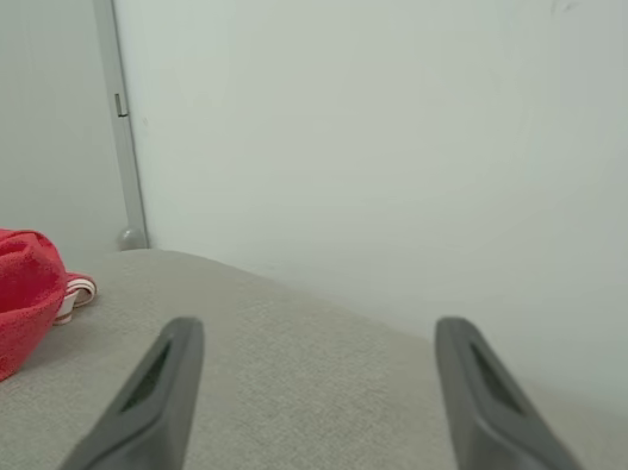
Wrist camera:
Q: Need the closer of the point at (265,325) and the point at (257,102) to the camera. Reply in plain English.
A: It looks like the point at (265,325) is nearer.
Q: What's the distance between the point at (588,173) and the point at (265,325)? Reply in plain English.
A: Around 31.0 centimetres.
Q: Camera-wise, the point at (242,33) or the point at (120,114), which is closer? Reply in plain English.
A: the point at (242,33)
